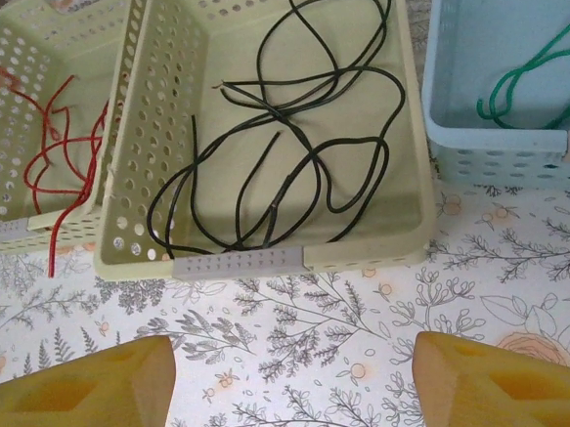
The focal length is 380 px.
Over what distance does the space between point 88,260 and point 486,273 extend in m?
0.338

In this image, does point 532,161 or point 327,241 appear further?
point 327,241

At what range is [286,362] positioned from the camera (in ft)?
0.858

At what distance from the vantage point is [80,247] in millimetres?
373

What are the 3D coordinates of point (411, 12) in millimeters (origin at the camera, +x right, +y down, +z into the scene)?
(107, -171, 317)

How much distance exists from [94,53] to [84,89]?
0.186 ft

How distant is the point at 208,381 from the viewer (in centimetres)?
27.8

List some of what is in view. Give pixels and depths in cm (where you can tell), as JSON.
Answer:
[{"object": "black cable", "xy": [295, 140]}, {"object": "green cable", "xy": [531, 64]}, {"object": "pale blue basket", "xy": [492, 154]}, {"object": "flowered worktop", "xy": [346, 316], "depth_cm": 25.7}]

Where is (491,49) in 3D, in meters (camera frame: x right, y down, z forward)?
(0.154, -0.123, 0.279)

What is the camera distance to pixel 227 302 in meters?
0.294

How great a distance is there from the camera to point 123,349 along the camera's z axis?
0.274 feet

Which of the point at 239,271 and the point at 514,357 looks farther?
the point at 239,271

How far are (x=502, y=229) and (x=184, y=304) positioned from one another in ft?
0.779

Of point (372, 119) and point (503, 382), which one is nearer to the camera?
point (503, 382)

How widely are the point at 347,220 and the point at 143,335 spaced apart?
0.623ft

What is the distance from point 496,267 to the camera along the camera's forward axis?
0.233m

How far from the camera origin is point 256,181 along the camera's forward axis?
12.45 inches

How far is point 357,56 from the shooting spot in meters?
0.322
